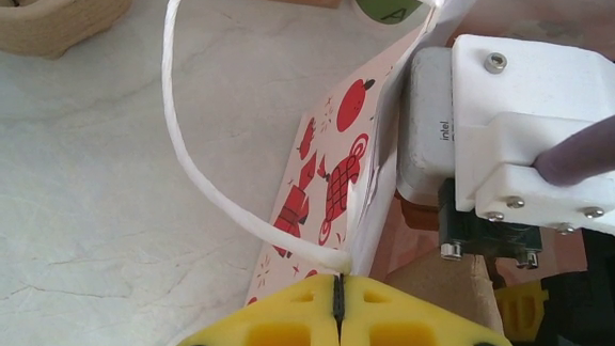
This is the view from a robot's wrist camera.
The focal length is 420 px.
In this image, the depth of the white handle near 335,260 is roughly 4 inches.
